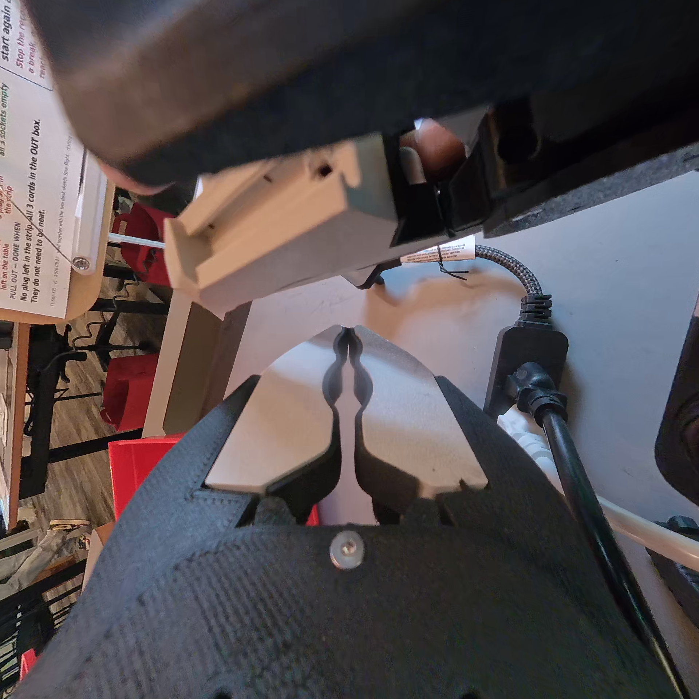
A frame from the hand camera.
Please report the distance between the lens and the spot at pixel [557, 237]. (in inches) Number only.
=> 8.1
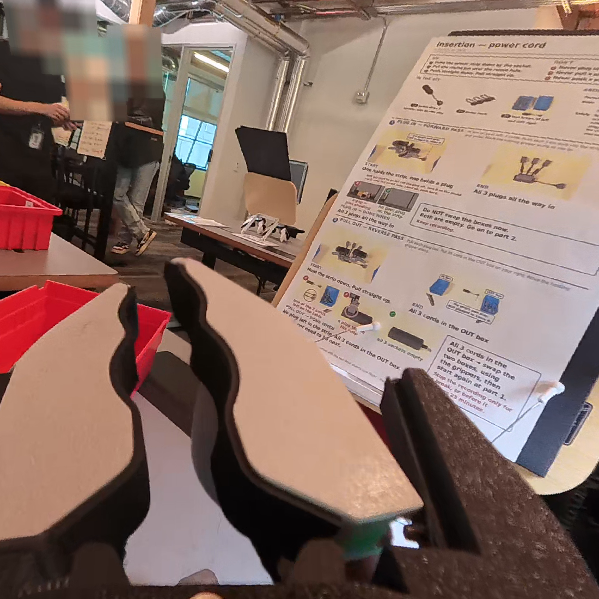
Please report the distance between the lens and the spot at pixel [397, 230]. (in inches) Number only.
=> 20.8
